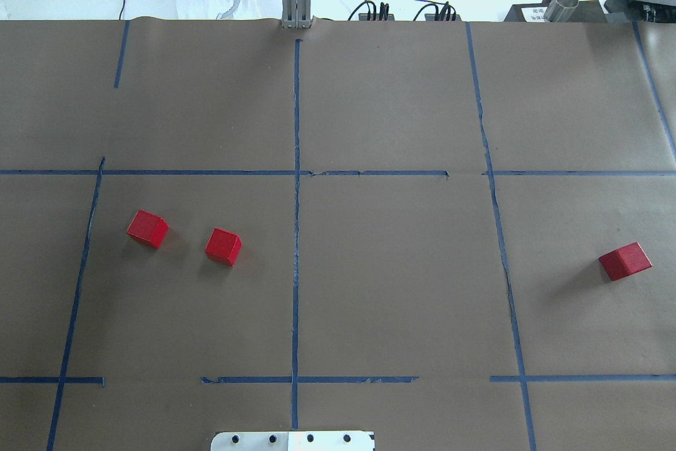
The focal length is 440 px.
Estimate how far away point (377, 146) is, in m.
0.92
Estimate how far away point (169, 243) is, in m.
0.84
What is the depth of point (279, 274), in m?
0.82
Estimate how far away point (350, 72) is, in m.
0.98
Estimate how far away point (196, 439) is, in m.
0.72
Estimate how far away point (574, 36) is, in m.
1.03
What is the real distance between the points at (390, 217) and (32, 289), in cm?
68.5
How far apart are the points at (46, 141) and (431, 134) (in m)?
0.81
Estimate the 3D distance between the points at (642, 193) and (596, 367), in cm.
38.1
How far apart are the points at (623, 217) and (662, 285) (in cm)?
14.1
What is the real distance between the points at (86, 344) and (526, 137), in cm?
95.7
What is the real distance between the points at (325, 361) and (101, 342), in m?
0.40
